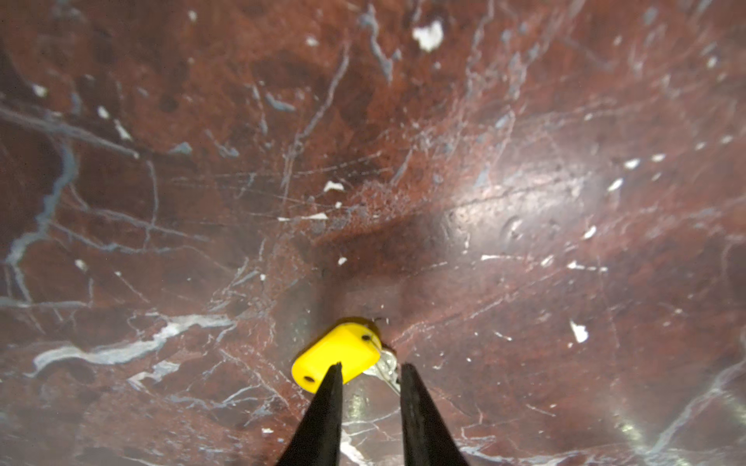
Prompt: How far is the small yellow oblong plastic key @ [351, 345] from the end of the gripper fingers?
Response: 1.7 centimeters.

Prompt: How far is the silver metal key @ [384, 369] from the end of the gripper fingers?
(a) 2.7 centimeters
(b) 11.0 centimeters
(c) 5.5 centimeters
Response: a

